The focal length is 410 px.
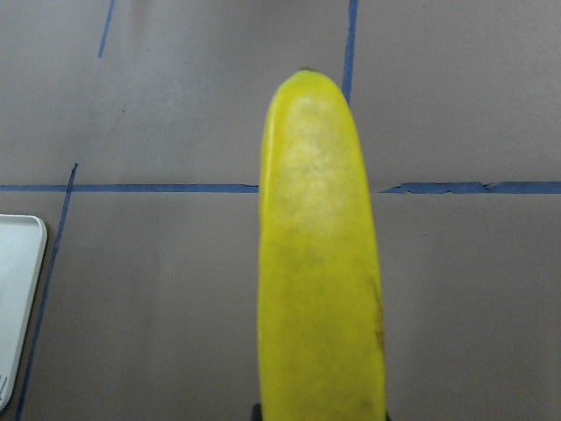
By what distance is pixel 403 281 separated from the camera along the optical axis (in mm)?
354

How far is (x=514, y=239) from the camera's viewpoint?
32.5 centimetres

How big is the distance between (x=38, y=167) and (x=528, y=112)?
650 mm

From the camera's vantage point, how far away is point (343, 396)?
12.0 centimetres

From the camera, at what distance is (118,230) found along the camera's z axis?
20.40 inches

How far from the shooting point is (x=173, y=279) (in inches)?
18.20

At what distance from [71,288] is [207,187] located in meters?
0.238

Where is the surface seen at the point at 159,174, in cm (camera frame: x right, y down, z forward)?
(-15.2, -4.3, 50.8)

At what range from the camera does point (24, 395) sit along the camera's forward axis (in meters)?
0.527

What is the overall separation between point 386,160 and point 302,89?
246 millimetres

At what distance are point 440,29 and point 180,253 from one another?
360 mm

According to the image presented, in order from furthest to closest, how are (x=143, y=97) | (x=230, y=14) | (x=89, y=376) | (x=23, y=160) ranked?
(x=23, y=160) > (x=143, y=97) > (x=230, y=14) > (x=89, y=376)

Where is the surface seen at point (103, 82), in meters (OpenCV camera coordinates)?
(-0.264, -0.189, 0.601)

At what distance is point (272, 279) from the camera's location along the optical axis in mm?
135

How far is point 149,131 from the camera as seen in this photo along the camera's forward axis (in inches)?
21.05

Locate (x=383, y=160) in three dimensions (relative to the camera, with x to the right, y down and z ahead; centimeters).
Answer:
(9.7, -4.6, 38.6)

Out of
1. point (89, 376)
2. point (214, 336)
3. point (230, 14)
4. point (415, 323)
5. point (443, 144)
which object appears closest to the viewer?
point (415, 323)

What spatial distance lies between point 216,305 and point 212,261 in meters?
0.047

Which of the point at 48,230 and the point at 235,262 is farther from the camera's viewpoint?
the point at 48,230

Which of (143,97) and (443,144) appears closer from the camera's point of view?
(443,144)

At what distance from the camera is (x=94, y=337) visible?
1.627ft

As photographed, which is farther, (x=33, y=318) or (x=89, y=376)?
(x=33, y=318)

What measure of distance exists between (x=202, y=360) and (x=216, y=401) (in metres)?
0.042
